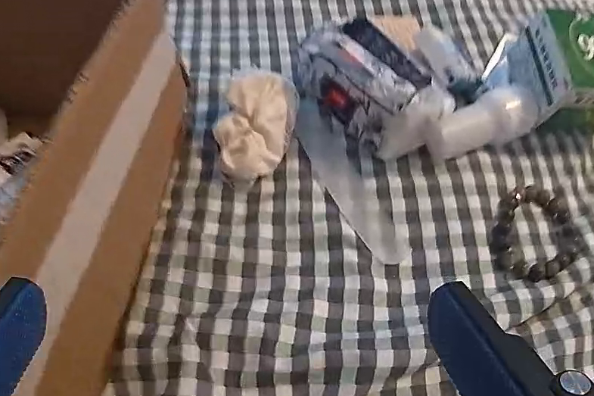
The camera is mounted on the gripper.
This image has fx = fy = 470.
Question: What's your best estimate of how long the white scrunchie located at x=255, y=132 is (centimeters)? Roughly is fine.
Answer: Roughly 8 centimeters

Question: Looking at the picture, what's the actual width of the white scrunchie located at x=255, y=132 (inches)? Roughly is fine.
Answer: Roughly 2 inches

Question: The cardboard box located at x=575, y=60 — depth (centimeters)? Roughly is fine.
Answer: Roughly 27 centimeters

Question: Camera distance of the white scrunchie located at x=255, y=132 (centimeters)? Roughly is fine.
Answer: Roughly 33 centimeters

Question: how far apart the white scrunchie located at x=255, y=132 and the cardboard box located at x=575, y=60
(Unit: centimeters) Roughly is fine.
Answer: Roughly 25 centimeters

